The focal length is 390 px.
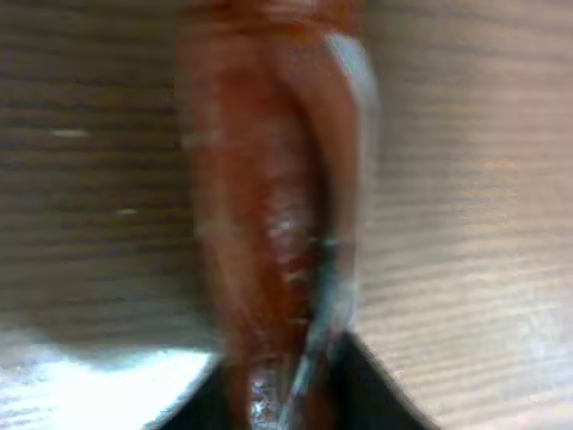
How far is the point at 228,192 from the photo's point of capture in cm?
8.0

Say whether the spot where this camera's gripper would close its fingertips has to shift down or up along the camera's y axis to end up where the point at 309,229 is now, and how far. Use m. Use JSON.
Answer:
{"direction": "up", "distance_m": 0.031}

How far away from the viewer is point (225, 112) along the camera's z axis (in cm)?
7.6

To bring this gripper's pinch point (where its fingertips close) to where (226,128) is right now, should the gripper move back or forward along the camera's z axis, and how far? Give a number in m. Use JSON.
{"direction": "back", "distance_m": 0.018}

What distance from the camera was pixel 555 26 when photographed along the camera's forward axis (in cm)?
9.8

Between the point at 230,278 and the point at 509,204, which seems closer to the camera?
the point at 230,278

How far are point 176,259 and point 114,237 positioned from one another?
0.014 metres

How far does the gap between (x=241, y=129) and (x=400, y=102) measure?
0.040 metres

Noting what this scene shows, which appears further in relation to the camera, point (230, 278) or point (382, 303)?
point (382, 303)

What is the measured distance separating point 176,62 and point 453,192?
78 millimetres

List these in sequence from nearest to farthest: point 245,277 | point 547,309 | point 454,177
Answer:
1. point 245,277
2. point 454,177
3. point 547,309

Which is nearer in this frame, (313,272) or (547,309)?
(313,272)

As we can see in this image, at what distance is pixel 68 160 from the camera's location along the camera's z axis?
0.074 m

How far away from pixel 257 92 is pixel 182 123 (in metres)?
0.016

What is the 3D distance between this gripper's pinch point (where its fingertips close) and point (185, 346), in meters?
0.026

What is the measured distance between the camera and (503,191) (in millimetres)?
113

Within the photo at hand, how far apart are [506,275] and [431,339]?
33 mm

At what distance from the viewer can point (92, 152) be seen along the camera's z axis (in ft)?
0.244

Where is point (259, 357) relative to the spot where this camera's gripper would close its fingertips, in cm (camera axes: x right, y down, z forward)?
(-0.7, -0.2, -0.9)

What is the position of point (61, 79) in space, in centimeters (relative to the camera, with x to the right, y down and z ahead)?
(-4.0, -2.4, 6.9)

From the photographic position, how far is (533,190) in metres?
0.117

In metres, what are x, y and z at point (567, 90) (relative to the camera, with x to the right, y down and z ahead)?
(0.080, -0.035, 0.107)

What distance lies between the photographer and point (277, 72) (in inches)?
2.95

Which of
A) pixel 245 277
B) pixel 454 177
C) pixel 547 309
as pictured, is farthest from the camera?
pixel 547 309

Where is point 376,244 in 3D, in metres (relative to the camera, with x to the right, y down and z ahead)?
(0.024, 0.008, 0.104)

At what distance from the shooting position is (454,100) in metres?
0.096
